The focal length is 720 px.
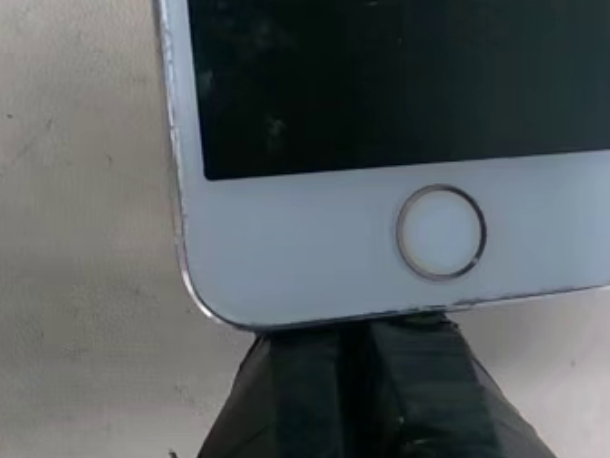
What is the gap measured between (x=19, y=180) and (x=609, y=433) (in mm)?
100

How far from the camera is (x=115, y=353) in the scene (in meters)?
0.095

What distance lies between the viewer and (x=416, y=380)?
69 mm

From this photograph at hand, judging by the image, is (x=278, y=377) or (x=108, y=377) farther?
(x=108, y=377)

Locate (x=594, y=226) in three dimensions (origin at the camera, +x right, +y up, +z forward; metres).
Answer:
(0.034, 0.000, 0.087)

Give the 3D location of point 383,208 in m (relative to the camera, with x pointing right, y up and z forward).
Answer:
(0.009, 0.002, 0.081)

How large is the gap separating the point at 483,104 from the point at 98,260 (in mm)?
52

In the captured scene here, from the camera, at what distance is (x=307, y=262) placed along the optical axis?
0.256 feet

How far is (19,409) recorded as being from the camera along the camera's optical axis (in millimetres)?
93

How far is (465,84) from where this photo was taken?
0.083 metres

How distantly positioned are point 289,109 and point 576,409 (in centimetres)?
7.4

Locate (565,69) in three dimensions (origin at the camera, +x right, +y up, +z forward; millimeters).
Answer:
(31, 19, 87)

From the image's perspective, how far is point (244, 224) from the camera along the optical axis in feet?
0.252

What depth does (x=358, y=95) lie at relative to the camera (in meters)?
0.080

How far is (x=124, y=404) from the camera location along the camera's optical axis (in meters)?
0.096

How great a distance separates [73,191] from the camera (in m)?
0.092

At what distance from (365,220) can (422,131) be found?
0.040 feet

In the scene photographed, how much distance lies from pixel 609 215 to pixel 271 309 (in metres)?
0.043

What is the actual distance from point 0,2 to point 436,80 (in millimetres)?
54
